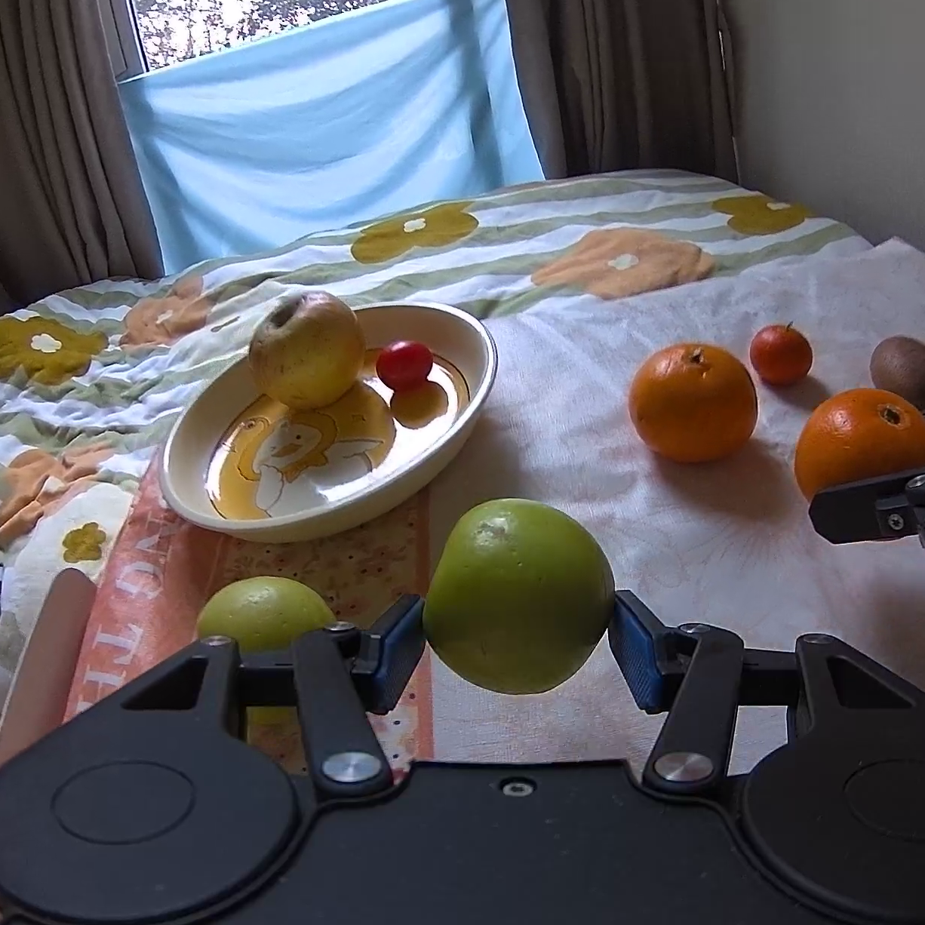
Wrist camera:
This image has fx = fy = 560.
> A bar sliding in from the left side of the image would reach which one last, the yellowish apple at [309, 346] or the green apple at [519, 605]?
The green apple.
> Knock the green apple at [519, 605] into the yellowish apple at [309, 346]: which way does the yellowish apple at [309, 346] go on camera, left or right?
Left.
> In the OpenGL convention, where the camera looks down the negative z axis, which object has the more negative z value, the yellowish apple at [309, 346] or the green apple at [519, 605]?
The yellowish apple.
